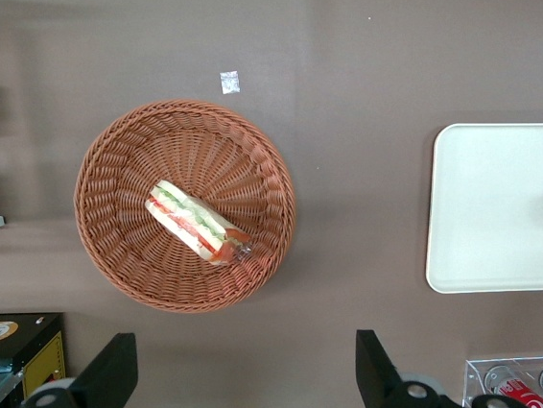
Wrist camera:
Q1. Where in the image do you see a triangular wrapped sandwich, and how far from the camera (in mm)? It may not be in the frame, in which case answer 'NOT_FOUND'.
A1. column 197, row 222, 462 millimeters

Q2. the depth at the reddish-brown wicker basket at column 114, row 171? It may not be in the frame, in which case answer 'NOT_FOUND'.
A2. 523 millimeters

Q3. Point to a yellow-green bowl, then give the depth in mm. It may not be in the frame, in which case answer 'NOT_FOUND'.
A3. NOT_FOUND

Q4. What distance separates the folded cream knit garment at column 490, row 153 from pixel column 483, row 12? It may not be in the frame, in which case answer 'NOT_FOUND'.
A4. NOT_FOUND

